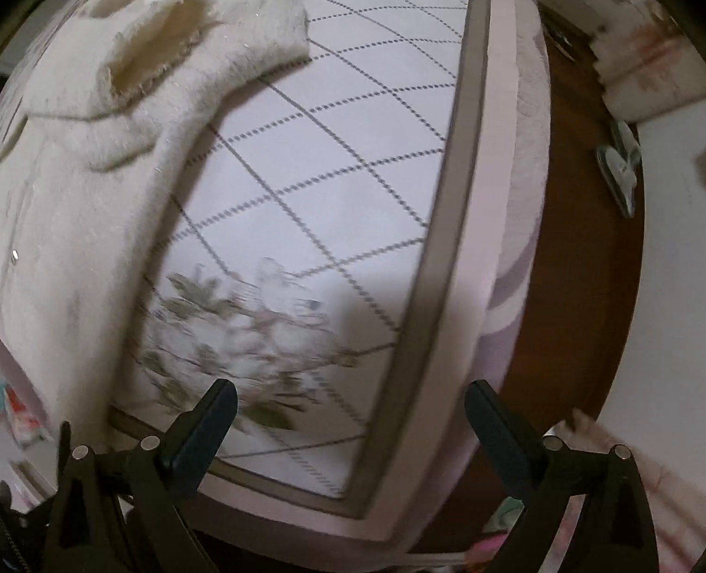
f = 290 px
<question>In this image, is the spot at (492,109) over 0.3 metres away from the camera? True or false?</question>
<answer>false</answer>
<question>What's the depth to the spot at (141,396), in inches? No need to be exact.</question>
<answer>7 inches</answer>
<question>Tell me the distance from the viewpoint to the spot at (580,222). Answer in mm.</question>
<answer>707 millimetres</answer>
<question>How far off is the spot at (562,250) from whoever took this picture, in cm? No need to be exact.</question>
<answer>71 centimetres</answer>
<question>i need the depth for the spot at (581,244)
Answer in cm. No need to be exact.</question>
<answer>72 centimetres</answer>
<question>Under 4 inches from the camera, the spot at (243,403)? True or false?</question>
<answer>false</answer>
